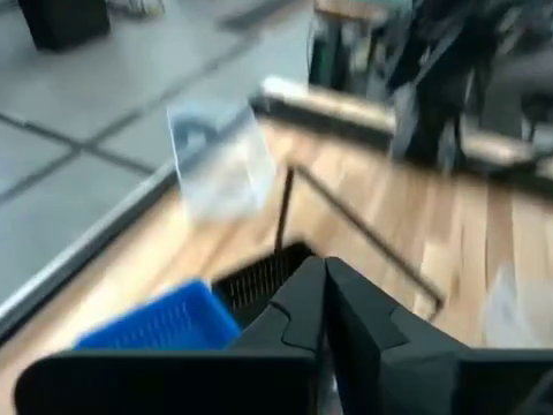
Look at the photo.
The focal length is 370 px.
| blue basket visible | Y. |
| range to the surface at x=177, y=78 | 2.932 m. |
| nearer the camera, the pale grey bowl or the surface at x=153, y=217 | Pale grey bowl not visible. |
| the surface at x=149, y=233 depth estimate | 0.542 m. |
